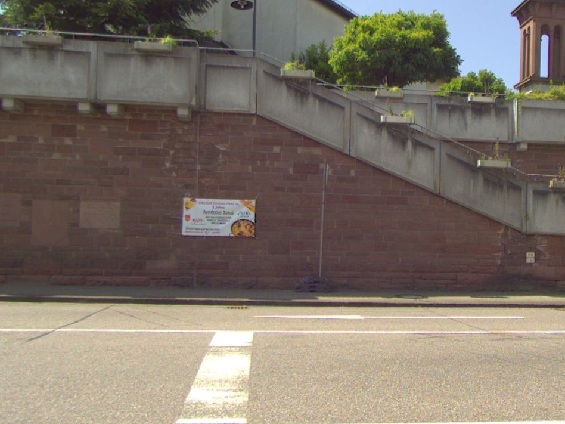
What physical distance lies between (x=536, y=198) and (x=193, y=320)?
9.60m

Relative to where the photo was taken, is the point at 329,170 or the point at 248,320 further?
the point at 329,170

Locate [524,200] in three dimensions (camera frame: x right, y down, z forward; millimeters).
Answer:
(6159, -280, 14391)

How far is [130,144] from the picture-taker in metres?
14.2

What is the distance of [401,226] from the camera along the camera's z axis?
14406 millimetres

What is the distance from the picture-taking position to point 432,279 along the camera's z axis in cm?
1440

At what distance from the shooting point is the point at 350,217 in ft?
47.1

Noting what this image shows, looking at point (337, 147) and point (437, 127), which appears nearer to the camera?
point (337, 147)

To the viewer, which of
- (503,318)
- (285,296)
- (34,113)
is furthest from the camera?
(34,113)

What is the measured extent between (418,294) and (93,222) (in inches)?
301

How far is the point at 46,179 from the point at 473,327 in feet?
33.7

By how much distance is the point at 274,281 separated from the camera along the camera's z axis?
46.7 ft

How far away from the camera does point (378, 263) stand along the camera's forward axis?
14.3 metres

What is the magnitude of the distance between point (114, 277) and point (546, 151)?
12814mm

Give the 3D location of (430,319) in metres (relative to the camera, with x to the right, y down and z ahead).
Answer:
(2.43, 1.70, 9.41)

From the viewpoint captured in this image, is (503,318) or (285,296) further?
(285,296)

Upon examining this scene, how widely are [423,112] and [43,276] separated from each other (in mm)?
10925

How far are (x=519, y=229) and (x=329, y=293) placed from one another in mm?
5397

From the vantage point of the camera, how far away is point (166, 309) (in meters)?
10.4

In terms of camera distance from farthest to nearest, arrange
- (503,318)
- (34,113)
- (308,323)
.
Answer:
(34,113), (503,318), (308,323)

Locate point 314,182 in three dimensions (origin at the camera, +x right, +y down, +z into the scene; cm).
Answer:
(82, -69, 1436)

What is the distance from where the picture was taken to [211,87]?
14198 millimetres

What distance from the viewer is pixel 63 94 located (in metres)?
13.5
